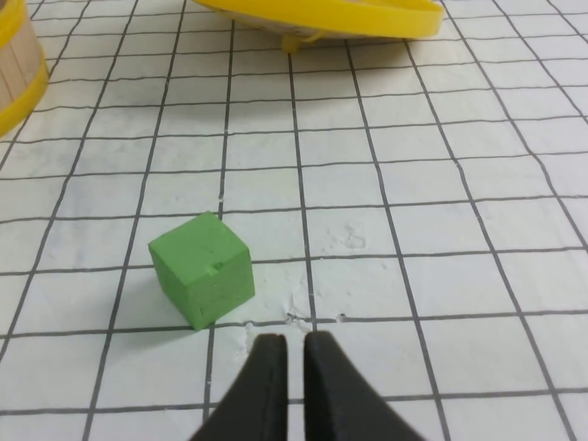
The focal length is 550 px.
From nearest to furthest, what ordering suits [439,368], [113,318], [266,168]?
[439,368] < [113,318] < [266,168]

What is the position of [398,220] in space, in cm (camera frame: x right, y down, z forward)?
(5.8, 0.0, 31.1)

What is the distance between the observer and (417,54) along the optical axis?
45.0cm

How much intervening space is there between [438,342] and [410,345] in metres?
0.013

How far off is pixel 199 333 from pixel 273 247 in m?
0.065

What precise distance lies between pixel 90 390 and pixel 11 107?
23.5 cm

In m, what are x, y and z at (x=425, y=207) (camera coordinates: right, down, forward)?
(0.074, -0.007, 0.318)

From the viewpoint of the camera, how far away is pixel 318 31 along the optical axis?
37.3 cm

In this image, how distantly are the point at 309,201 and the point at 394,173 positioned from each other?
0.057m

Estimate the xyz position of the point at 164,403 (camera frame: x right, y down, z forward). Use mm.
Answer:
(-55, 77, 231)

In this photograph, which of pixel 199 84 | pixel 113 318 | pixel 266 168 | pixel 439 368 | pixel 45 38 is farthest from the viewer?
pixel 45 38

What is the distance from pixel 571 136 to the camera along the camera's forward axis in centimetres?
36.5

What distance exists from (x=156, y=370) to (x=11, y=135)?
22.7cm

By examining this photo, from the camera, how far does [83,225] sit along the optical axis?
1.025 ft

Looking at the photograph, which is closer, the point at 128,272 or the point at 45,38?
the point at 128,272

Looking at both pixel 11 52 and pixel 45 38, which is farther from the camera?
pixel 45 38

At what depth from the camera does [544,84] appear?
1.351 ft

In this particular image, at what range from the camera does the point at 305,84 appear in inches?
16.53

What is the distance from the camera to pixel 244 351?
249 millimetres

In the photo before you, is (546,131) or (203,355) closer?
(203,355)

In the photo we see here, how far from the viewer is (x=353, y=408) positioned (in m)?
0.084

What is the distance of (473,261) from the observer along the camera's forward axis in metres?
0.288

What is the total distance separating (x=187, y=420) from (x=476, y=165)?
0.228 meters
